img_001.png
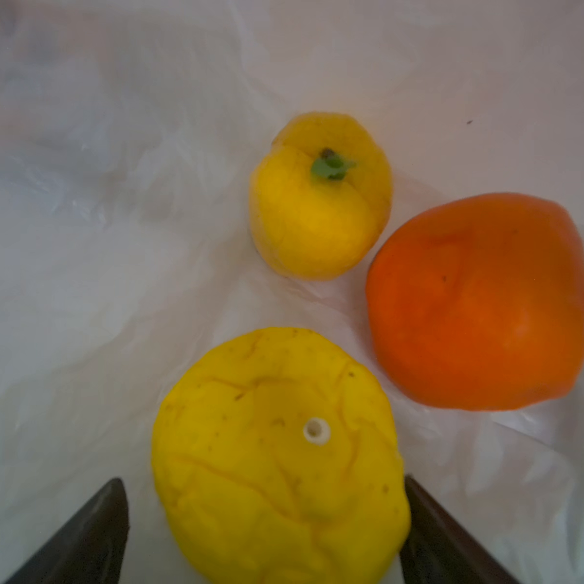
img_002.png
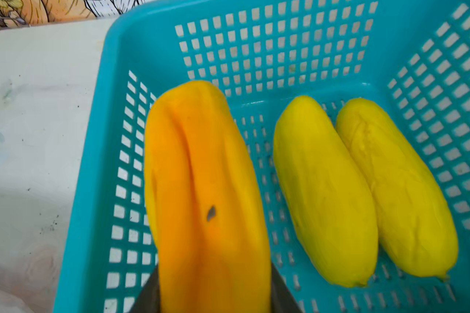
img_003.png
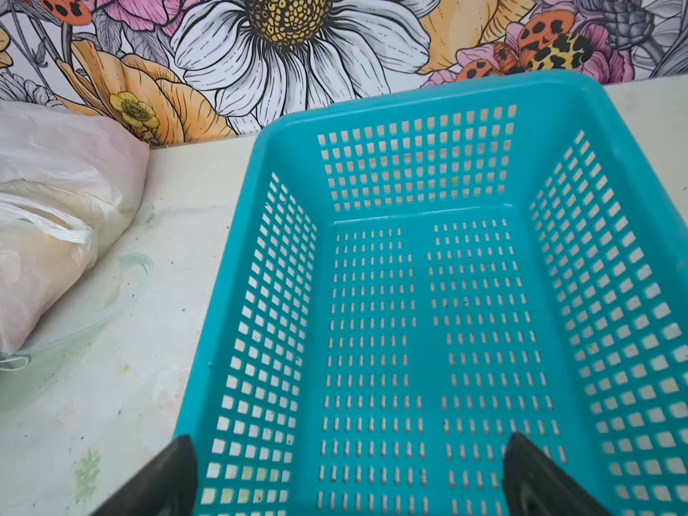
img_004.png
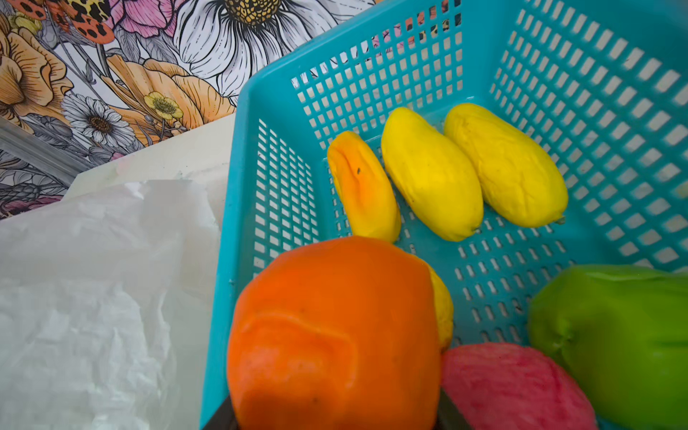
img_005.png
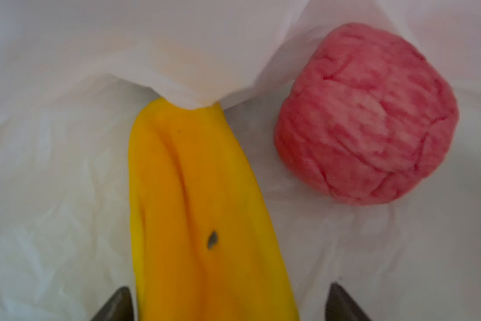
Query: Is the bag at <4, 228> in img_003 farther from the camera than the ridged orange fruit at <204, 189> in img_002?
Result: yes
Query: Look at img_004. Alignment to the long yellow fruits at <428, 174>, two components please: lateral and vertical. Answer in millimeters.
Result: right 67 millimetres / up 38 millimetres
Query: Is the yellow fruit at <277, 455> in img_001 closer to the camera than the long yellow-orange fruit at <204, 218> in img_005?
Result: yes
